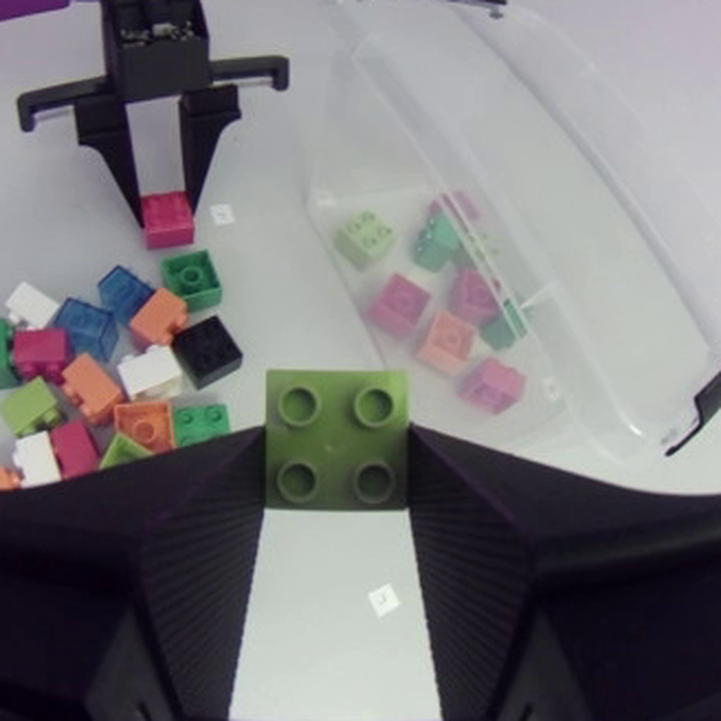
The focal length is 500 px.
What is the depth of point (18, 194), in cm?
31.6
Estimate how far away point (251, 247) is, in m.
0.350
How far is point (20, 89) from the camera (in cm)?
37.0
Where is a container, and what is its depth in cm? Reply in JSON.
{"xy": [625, 223], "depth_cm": 29.2}
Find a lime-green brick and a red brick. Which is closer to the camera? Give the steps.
Lime-green brick: at (335, 440), depth ≈ 9.8 cm
Red brick: at (170, 216), depth ≈ 30.2 cm
Comparison: 9.8 < 30.2
Answer: lime-green brick
